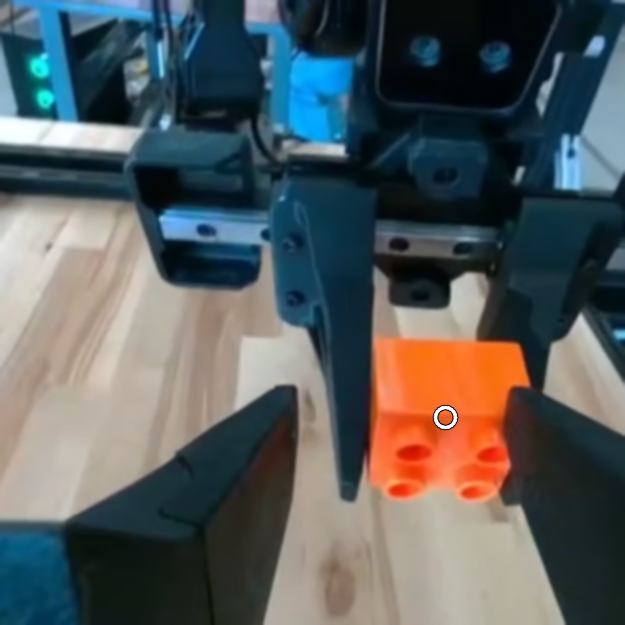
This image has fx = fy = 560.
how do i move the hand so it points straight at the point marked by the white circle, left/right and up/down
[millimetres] Adjust 7 millimetres to the right and 4 millimetres down.
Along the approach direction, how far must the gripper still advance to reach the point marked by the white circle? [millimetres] About 6 millimetres.
